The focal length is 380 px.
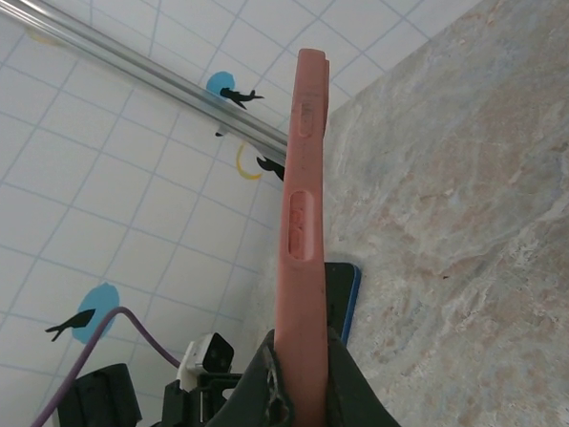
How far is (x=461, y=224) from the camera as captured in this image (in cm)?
26.5

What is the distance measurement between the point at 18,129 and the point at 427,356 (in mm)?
593

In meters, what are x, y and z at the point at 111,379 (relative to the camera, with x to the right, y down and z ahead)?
(-0.166, 0.159, 0.360)

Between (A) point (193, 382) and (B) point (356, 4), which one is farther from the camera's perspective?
(B) point (356, 4)

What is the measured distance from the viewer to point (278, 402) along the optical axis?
0.216 feet

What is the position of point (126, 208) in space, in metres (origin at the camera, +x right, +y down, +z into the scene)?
(-0.242, -0.007, 0.578)

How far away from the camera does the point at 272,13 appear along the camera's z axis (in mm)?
461

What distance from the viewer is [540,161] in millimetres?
228

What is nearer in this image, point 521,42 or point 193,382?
point 521,42

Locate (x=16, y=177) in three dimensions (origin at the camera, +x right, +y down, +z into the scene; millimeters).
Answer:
(-370, -50, 521)

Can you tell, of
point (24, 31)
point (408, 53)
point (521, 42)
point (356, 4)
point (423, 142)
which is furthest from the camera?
point (24, 31)

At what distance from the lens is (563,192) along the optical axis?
8.18 inches

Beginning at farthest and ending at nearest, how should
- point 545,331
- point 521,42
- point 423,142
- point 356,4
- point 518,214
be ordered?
point 356,4 → point 423,142 → point 521,42 → point 518,214 → point 545,331

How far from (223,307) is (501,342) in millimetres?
472

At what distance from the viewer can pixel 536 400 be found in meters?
0.179

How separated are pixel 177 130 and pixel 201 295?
0.280 meters

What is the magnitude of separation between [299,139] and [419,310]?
0.668 feet

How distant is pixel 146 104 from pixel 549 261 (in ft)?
1.978

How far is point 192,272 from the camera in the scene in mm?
604

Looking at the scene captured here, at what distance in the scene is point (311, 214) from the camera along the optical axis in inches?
3.69

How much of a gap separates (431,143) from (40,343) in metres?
0.536

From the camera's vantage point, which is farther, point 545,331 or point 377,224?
point 377,224

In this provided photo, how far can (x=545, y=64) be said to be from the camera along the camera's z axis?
0.255m
